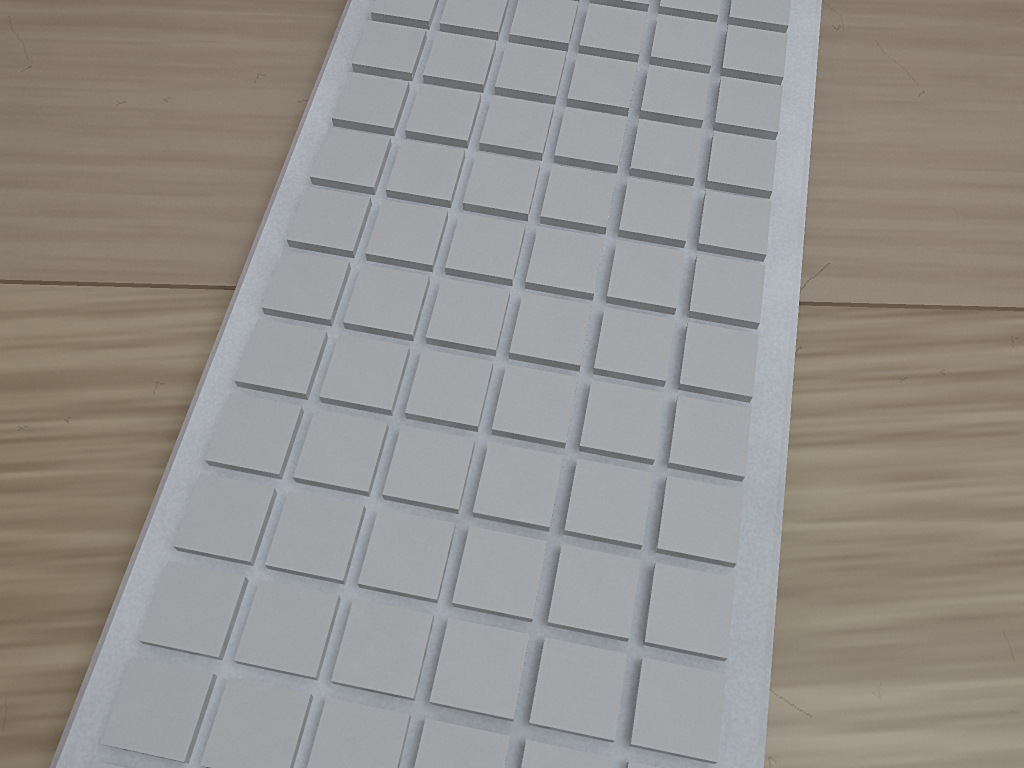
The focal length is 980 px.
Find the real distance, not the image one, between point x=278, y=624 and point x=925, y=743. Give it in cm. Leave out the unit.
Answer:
13.2
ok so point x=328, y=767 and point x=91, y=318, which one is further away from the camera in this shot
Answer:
point x=91, y=318
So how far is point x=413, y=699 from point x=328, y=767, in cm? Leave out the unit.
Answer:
1.9
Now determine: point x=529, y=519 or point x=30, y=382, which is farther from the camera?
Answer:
point x=30, y=382
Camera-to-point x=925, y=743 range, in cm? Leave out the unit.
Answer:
19.9
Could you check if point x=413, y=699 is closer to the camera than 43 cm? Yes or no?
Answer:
yes
